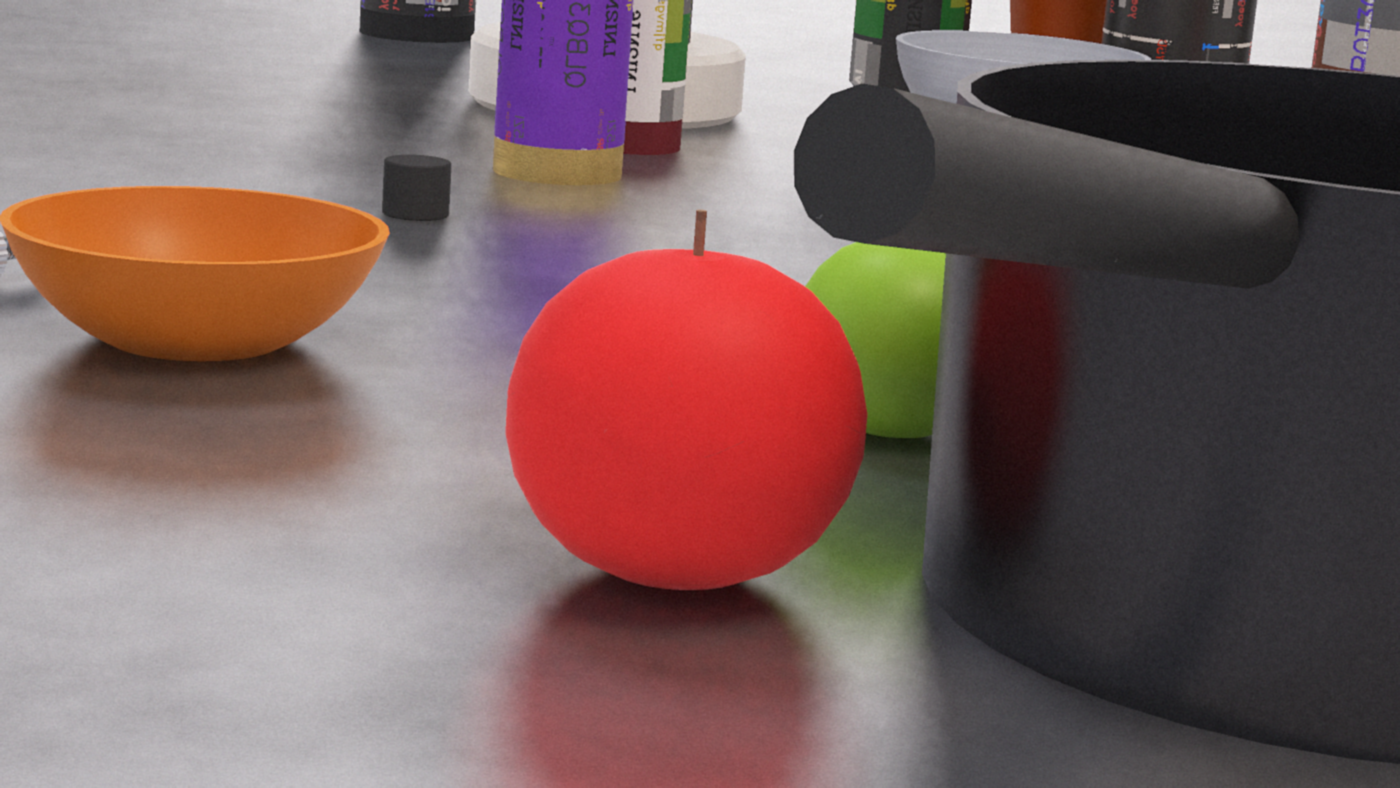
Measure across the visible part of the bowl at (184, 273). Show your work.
Real size ≈ 9.8 cm
Edge pixels: (25, 273), (368, 273)
Size in the image = 368 - 25 = 343 px
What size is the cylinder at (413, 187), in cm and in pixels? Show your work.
Real size ≈ 2.5 cm
Edge pixels: (383, 186), (449, 189)
Size in the image = √((449 - 383)² + (189 - 186)²) = 66 px
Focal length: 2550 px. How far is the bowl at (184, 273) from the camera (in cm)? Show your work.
Distance from the camera = focal length × real size / size in the image = 2550 × 9.8 / 343 = 72.9 cm
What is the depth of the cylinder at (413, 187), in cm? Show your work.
Distance from the camera = focal length × real size / size in the image = 2550 × 2.5 / 66 = 96.6 cm
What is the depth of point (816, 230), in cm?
100.8
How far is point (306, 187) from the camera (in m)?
1.017
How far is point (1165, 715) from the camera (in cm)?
52.6
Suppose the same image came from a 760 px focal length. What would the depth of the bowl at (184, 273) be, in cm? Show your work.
Distance from the camera = focal length × real size / size in the image = 760 × 9.8 / 343 = 21.7 cm
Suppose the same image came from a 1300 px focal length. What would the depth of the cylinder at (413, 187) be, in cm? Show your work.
Distance from the camera = focal length × real size / size in the image = 1300 × 2.5 / 66 = 49.2 cm
